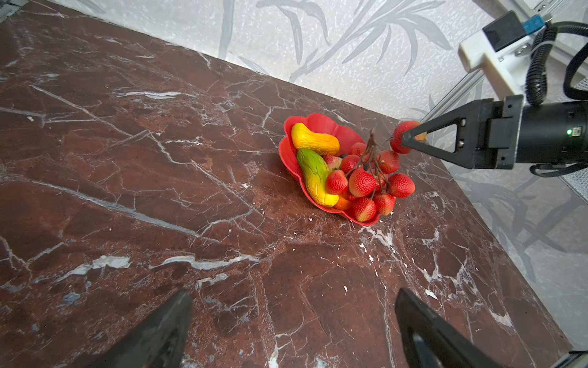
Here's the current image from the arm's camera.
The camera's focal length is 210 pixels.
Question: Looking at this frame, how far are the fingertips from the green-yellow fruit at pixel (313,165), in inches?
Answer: roughly 11.6 inches

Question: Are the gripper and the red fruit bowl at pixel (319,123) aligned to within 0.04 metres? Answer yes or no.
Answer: no

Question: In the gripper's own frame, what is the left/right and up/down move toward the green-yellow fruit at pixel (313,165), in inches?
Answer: right by 1.6 inches / down by 2.1 inches

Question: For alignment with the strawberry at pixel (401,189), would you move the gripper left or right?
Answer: right

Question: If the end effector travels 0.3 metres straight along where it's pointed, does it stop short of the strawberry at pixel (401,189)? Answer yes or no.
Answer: no

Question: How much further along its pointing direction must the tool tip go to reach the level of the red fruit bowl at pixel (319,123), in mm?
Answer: roughly 412 millimetres

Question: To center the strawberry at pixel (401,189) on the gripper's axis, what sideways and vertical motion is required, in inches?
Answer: right by 6.8 inches / down by 2.6 inches

